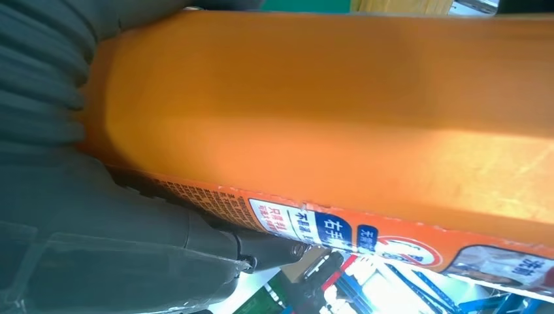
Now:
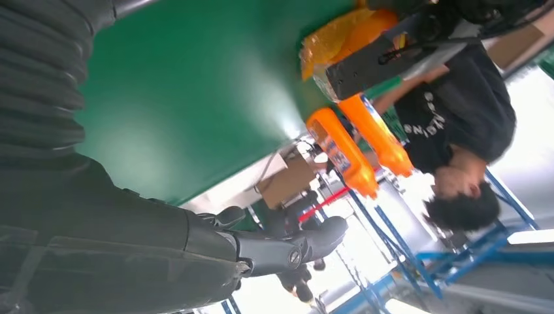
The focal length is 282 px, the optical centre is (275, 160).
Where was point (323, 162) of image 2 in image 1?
hidden
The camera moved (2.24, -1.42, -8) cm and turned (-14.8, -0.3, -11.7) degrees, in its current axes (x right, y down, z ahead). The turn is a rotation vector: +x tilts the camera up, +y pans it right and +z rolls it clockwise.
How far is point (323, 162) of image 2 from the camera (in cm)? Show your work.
Same point in image 1: hidden, so can't triangulate
Depth by eye ≈ 113.3 cm
